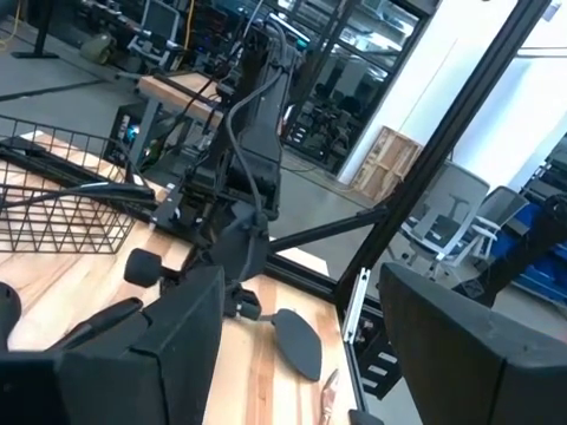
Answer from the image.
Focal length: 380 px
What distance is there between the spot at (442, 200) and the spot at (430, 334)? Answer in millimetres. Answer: approximately 3312 mm
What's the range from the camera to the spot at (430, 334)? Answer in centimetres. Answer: approximately 8.1 cm
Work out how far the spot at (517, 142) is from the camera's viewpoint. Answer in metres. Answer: approximately 4.056 m
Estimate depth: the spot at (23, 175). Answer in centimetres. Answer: approximately 69.4 cm
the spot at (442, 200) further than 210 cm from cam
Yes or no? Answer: yes
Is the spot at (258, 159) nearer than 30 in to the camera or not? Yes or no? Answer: yes
